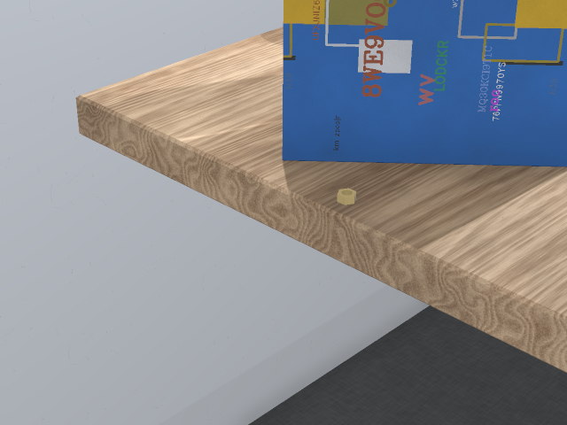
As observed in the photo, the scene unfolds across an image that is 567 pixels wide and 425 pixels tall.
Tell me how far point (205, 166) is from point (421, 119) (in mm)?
132

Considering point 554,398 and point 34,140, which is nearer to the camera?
point 34,140

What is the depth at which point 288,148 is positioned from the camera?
626 mm

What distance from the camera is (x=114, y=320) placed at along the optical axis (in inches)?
47.15

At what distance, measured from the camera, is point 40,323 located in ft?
3.67

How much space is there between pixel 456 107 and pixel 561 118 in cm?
6.0

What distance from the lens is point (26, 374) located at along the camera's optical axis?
1.13 metres

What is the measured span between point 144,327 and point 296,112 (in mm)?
673

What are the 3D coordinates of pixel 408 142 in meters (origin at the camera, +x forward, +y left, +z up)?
(0.622, -0.073, 0.041)

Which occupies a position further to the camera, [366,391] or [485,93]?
[366,391]

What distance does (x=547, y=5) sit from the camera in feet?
1.90

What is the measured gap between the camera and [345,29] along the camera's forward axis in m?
0.59

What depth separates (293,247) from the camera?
1397 millimetres

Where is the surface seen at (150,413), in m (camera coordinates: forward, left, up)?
(1.299, 0.163, -0.245)

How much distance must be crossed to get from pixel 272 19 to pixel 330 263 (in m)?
0.40

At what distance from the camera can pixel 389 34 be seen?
1.937 ft

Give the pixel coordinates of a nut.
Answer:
[346,197]

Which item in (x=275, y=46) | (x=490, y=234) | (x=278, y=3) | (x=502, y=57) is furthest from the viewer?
(x=278, y=3)
